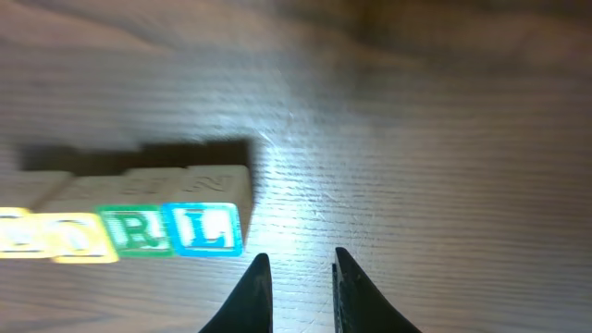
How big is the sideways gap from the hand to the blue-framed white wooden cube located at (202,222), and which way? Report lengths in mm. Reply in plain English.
Measured left/right from the fingertips, the blue-framed white wooden cube located at (202,222) sits 38 mm left.
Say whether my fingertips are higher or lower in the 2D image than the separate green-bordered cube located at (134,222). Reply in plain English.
In the 2D image, the fingertips appear lower than the separate green-bordered cube located at (134,222).
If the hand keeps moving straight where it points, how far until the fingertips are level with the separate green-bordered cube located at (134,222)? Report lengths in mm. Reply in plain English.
For the fingertips to be even with the separate green-bordered cube located at (134,222), the arm must advance 33 mm.
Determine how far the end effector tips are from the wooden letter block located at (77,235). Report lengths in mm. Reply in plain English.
The gap between the jaw tips and the wooden letter block located at (77,235) is about 102 mm.
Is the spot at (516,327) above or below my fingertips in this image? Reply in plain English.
In the image, the spot at (516,327) is below the fingertips.
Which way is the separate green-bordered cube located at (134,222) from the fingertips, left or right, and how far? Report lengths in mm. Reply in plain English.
Lining my fingers up with the separate green-bordered cube located at (134,222) takes a sideways move of 67 mm left.
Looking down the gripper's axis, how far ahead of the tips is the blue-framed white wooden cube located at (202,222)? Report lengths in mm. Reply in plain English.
Ignoring sideways offset, the blue-framed white wooden cube located at (202,222) is ahead of the fingertips along the gripper's axis by 32 mm.
